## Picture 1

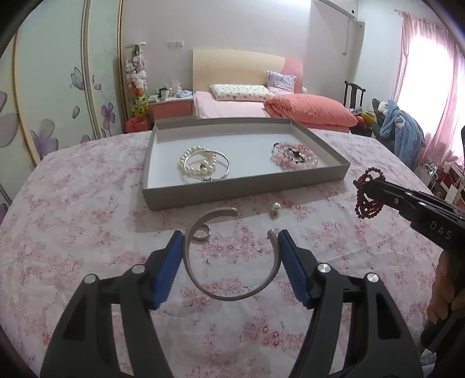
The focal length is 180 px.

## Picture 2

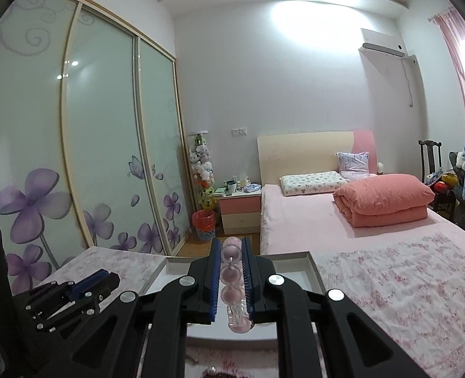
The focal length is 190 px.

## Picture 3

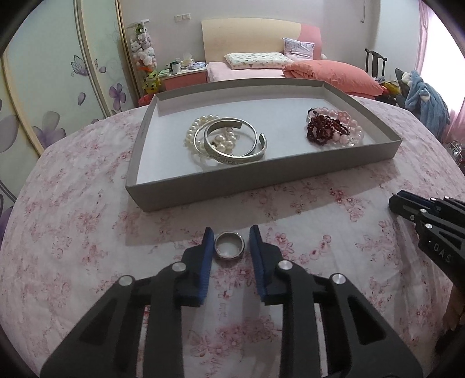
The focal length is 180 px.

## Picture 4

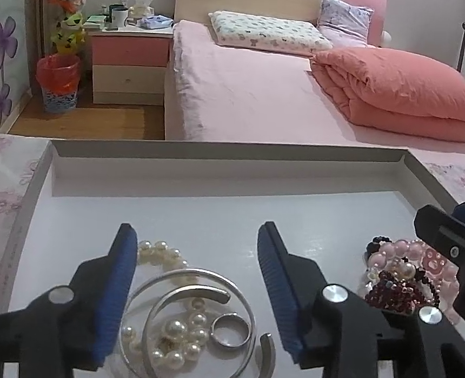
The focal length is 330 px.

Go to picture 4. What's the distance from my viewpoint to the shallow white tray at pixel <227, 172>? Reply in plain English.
The shallow white tray at pixel <227, 172> has a depth from the camera of 0.260 m.
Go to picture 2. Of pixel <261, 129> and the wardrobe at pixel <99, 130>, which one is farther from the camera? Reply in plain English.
Checking the wardrobe at pixel <99, 130> against pixel <261, 129>, the farther from the camera turns out to be pixel <261, 129>.
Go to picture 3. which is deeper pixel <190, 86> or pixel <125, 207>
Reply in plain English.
Comparing pixel <125, 207> and pixel <190, 86>, the more distant object is pixel <190, 86>.
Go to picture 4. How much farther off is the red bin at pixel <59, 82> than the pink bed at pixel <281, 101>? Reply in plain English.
With the pink bed at pixel <281, 101> set to zero depth, the red bin at pixel <59, 82> sits at 0.379 m.
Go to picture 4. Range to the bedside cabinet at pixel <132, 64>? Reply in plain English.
The bedside cabinet at pixel <132, 64> appears at a camera distance of 1.681 m.
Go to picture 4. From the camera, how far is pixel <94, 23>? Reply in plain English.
The depth of pixel <94, 23> is 1.539 m.
